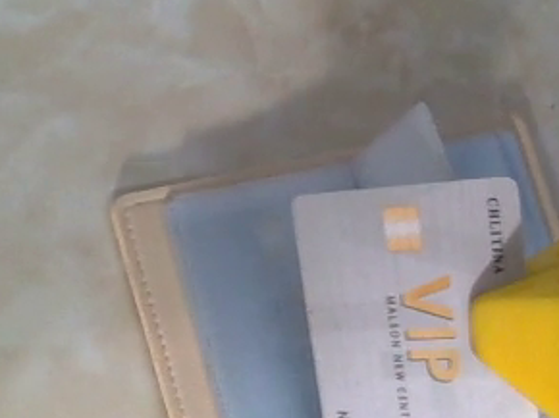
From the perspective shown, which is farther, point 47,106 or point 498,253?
point 47,106

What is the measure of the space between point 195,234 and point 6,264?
0.171 feet

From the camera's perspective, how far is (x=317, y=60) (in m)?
0.251

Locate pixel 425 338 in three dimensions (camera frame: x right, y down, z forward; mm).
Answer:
(36, 32, 184)

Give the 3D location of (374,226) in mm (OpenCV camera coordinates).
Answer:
(24, 4, 186)

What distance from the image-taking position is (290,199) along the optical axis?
236 mm

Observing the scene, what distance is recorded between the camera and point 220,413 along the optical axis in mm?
208

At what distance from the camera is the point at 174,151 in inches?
8.74

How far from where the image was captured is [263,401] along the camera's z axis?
212mm

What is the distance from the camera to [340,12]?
0.853 feet

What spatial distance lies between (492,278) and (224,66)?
0.353 ft

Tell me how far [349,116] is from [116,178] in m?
0.082

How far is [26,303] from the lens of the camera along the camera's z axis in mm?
195

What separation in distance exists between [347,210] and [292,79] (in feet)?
0.236

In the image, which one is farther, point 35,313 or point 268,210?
point 268,210

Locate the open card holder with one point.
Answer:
[228, 363]

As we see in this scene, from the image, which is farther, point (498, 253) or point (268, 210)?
point (268, 210)

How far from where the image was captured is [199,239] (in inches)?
8.65
